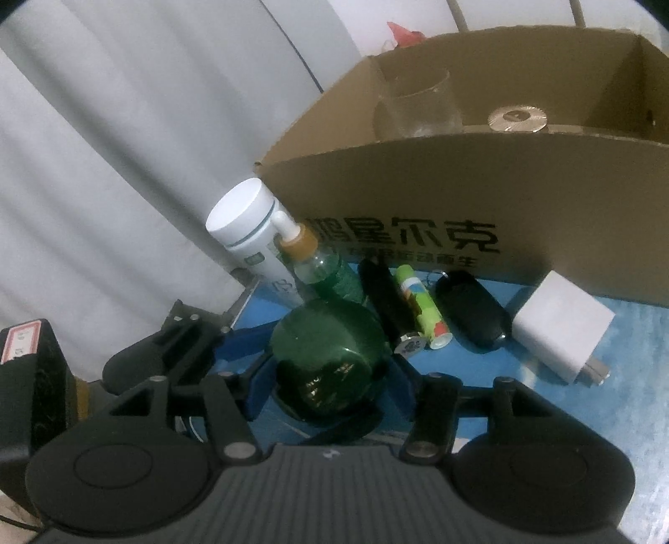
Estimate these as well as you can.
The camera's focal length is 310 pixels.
Operator: The white capped bottle seen at (247, 226) is how far from the camera (mm)?
Robot: ~173 millimeters
Operator: Is the open cardboard box seen at (460, 188) farther from the camera than the gold lid seen at (519, 119)? True or false?
Robot: False
Operator: Check which of pixel (549, 376) and the black key fob seen at (472, 309) is farther from the camera.
Robot: The black key fob seen at (472, 309)
Operator: Along the viewing direction, how far away is the green lip balm seen at (420, 309) (mm)?
Robot: ~178 millimeters
